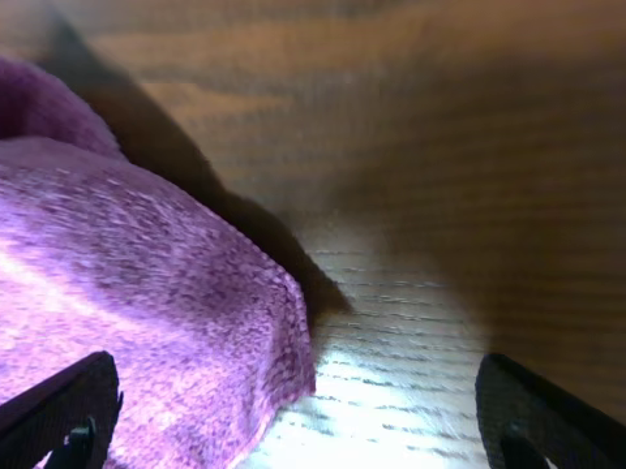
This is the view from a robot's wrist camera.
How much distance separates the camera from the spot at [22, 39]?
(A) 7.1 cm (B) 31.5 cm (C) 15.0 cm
(C)

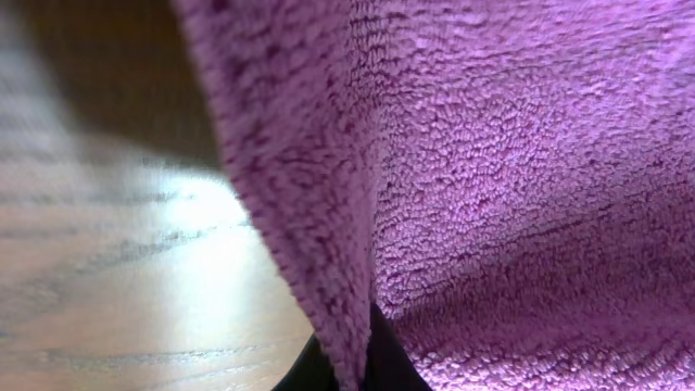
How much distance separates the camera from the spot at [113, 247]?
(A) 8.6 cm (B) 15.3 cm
(A)

